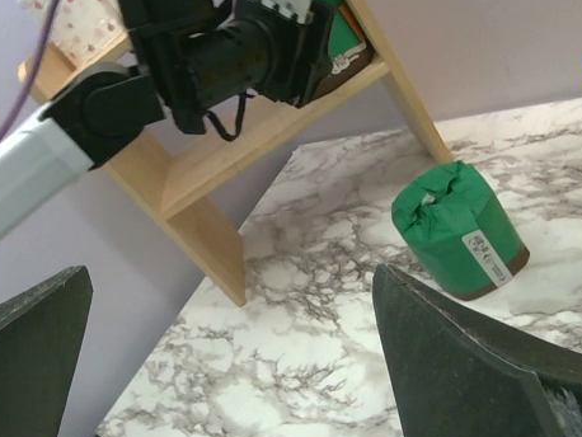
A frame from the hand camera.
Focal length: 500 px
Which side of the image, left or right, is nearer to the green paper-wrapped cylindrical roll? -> right
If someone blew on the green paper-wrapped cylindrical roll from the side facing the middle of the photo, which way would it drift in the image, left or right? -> right
